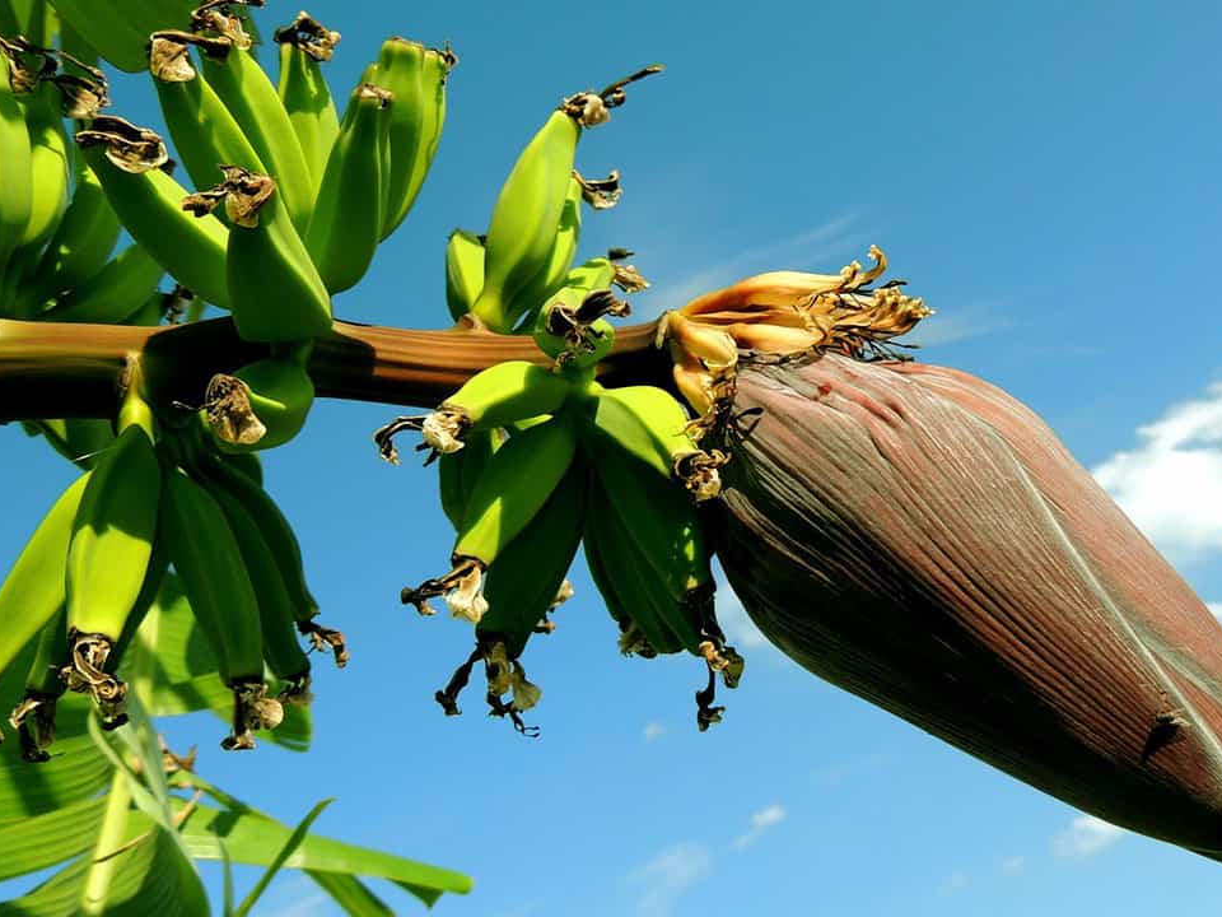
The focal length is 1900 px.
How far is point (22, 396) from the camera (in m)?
0.73
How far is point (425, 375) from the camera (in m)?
0.75
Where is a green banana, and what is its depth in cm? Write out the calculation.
Location: (111, 555)
Edges: (101, 712), (138, 392)
Apparent span = √((138 − 101)² + (712 − 392)²) = 322 px
Actual span ≈ 12.0 cm
Distance from the camera = focal length × actual span ÷ apparent span = 1900 × 12.0 ÷ 322 = 70.8 cm
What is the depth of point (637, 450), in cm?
73.4
